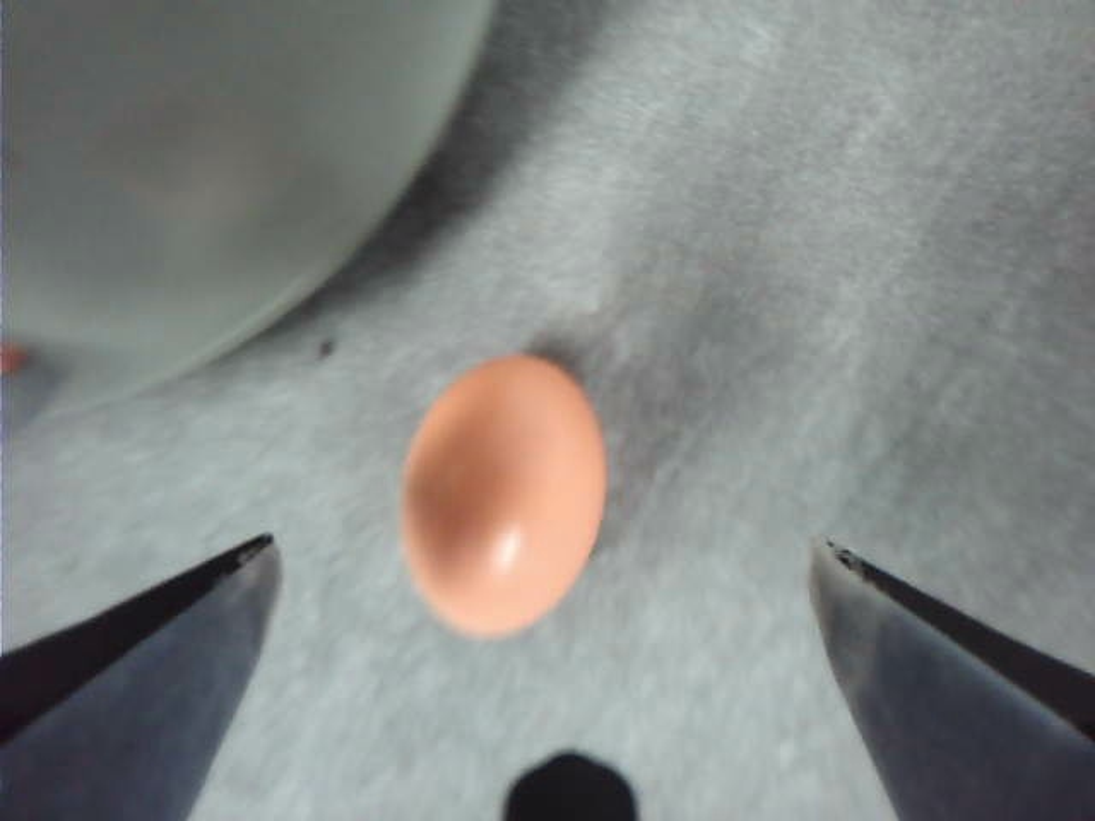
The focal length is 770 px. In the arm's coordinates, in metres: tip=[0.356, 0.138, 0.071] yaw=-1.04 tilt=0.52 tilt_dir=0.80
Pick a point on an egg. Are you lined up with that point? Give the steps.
Egg: at (505, 493)
Where the gripper would land: (578, 549)
Gap right in the picture ~ -0.015 m
Gap up in the picture ~ 0.011 m
Picture right, in the arm's axes = (cos(yaw), sin(yaw)) = (cos(-1.04), sin(-1.04)) = (0.506, -0.862)
Picture up, in the arm's axes = (-sin(yaw), cos(yaw)) = (0.862, 0.506)
Move = gap right * picture right + gap up * picture up = -0.015 * (0.506, -0.862) + 0.011 * (0.862, 0.506) = (0.002, 0.018) m
Goal = tip + move = (0.356, 0.138) + (0.002, 0.018) = (0.358, 0.156) m
Length of the move = sqrt(0.002**2 + 0.018**2) = 0.018 m
Lined up (within 0.02 m)? 0.018 < 0.02, so yes
